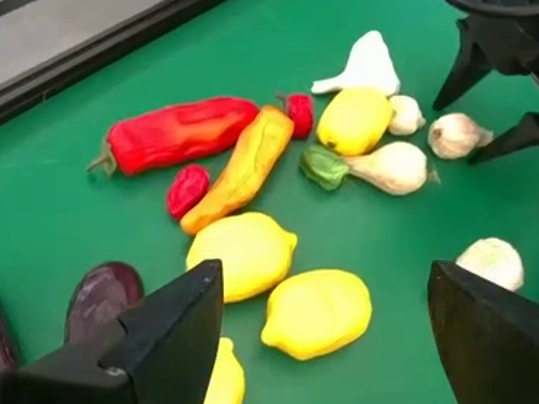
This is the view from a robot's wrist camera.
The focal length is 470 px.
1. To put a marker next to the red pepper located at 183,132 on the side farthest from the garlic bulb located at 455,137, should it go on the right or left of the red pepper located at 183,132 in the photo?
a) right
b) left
b) left
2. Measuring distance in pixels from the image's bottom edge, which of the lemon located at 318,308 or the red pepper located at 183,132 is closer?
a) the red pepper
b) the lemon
b) the lemon
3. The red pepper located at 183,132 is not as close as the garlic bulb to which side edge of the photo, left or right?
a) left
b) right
b) right
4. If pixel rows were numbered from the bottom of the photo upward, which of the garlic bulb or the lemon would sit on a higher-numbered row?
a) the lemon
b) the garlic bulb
b) the garlic bulb
